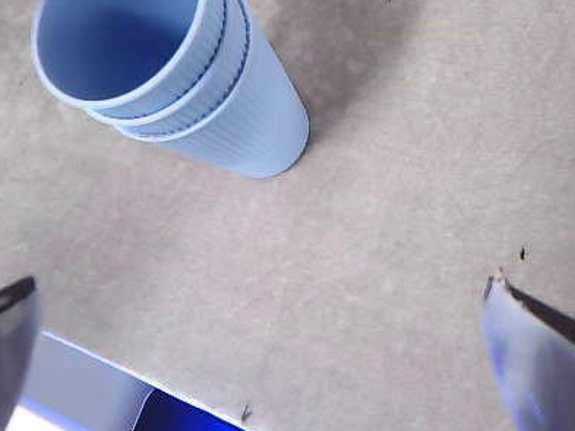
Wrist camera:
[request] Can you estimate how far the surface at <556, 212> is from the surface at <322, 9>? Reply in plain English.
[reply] Estimated: 17.8 centimeters.
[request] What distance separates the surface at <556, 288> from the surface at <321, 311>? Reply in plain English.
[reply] Close to 11.5 centimeters.
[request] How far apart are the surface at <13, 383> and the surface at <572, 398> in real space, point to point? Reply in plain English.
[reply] It's about 9.1 centimeters.
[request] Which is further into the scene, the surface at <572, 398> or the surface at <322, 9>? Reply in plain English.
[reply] Farther: the surface at <322, 9>
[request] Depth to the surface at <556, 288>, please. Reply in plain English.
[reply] It's about 32.0 centimeters away.
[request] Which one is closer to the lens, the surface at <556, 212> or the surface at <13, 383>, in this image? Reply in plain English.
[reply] Going with the surface at <13, 383>.
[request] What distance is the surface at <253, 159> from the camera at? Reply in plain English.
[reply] I'd estimate 33.1 centimeters.
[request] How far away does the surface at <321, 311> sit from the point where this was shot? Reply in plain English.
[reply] 35.4 centimeters.
